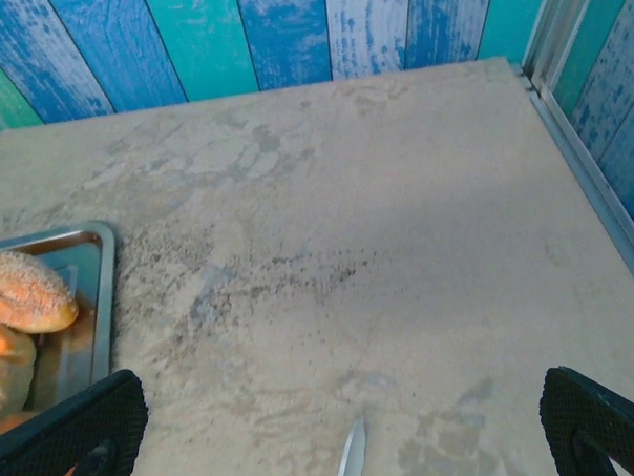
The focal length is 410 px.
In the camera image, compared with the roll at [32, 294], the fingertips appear lower.
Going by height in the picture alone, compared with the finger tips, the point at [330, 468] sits lower.
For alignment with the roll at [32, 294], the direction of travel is left.
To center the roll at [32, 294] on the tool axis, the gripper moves 25 cm left and 11 cm down.
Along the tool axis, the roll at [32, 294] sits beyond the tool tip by 20 cm.
